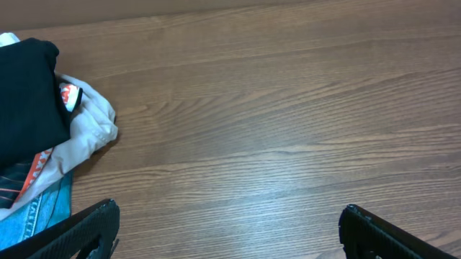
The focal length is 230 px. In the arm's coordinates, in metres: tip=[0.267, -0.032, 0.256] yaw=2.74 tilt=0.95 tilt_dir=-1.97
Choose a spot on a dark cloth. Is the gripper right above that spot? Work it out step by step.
Dark cloth: at (34, 114)
Where the gripper would land: (228, 242)
Offset right in the image ~ -0.225 m
Offset up in the image ~ 0.122 m
Image right, in the arm's axes = (cos(yaw), sin(yaw)) = (cos(2.74), sin(2.74)) = (-0.920, 0.391)
Image up, in the arm's axes = (-sin(yaw), cos(yaw)) = (-0.391, -0.920)
Move = offset right * image right + offset up * image up = -0.225 * (-0.920, 0.391) + 0.122 * (-0.391, -0.920) = (0.159, -0.200) m
Target = tip + move = (0.267, -0.032) + (0.159, -0.200) = (0.426, -0.232) m
Length of the move = sqrt(0.159**2 + (-0.200)**2) = 0.256 m
Lined up (within 0.02 m)? 0.256 >= 0.02, so no
